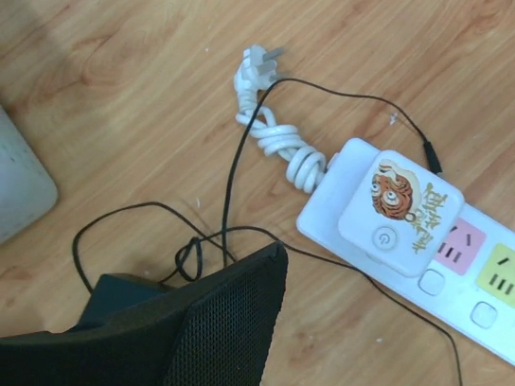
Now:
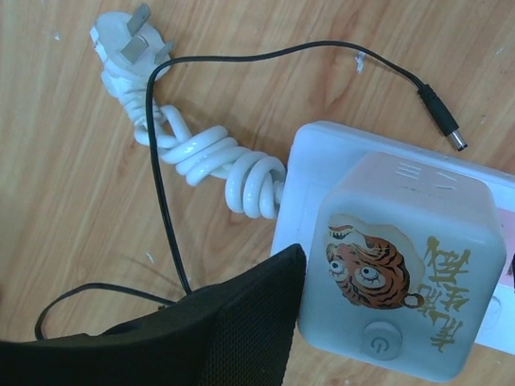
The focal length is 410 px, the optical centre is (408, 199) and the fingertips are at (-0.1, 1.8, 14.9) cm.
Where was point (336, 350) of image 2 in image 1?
[357, 240]
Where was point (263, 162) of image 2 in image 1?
[317, 154]
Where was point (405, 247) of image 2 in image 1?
[415, 185]
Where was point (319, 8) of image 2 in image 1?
[378, 83]
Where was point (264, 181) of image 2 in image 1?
[314, 165]
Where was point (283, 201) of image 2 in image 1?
[321, 184]
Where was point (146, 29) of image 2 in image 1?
[273, 61]
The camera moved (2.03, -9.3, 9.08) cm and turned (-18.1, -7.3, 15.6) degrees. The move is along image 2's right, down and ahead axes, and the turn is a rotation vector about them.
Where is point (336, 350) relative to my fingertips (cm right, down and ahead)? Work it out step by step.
Same point in image 1: (357, 240)
Lens distortion: small
Without the rotation = (357, 240) rotated by (18.1, 7.3, -15.6) degrees = (404, 116)
Parallax in y = 116 − 350 = -234 px
Pixels from centre = 116 − 199 = -83 px
Depth = (focal length × move down − pixels from centre × move ahead) ÷ parallax = (410 × (-9.3) − (-83) × 9.08) ÷ (-234) = (-3813 − (-753.64)) ÷ (-234) = -3059.36 ÷ (-234) = 13.1 cm
Right of the camera = (x − centre x) × depth ÷ focal length = (336 − 408) × 13.1 ÷ 410 = -2.3 cm
Down from the camera = (y − centre y) × depth ÷ focal length = (350 − 199) × 13.1 ÷ 410 = 4.8 cm
Offset = (right, down, depth) − fingertips = (-2.3, 4.8, 13.1) − (-0.1, 1.8, 14.9) = (-2.2, 3.0, -1.8) cm
Between the fingers? maybe
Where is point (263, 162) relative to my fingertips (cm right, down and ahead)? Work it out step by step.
Same point in image 1: (317, 154)
Lens distortion: small
Without the rotation = (317, 154) rotated by (18.1, 7.3, -15.6) degrees = (338, 39)
Parallax in y = 39 − 162 = -123 px
Pixels from centre = 39 − 199 = -160 px
Depth = (focal length × move down − pixels from centre × move ahead) ÷ parallax = (410 × (-9.3) − (-160) × 9.08) ÷ (-123) = (-3813 − (-1452.8)) ÷ (-123) = -2360.2 ÷ (-123) = 19.2 cm
Right of the camera = (x − centre x) × depth ÷ focal length = (263 − 408) × 19.2 ÷ 410 = -6.8 cm
Down from the camera = (y − centre y) × depth ÷ focal length = (162 − 199) × 19.2 ÷ 410 = -1.7 cm
Offset = (right, down, depth) − fingertips = (-6.8, -1.7, 19.2) − (-0.1, 1.8, 14.9) = (-6.7, -3.5, 4.3) cm
Between the fingers? no
